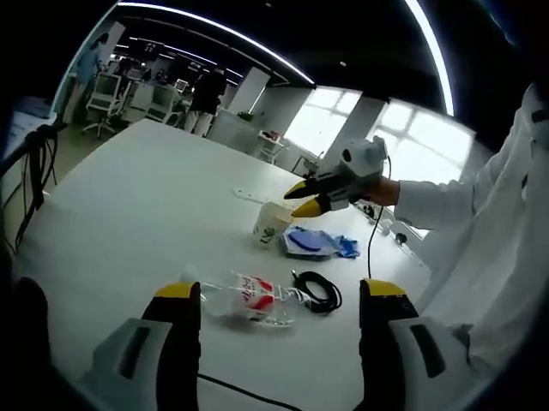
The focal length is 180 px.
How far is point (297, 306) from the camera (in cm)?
27.0
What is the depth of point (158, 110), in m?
1.948
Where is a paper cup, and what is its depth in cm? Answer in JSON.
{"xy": [275, 218], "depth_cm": 33.9}
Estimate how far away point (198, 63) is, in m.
2.236
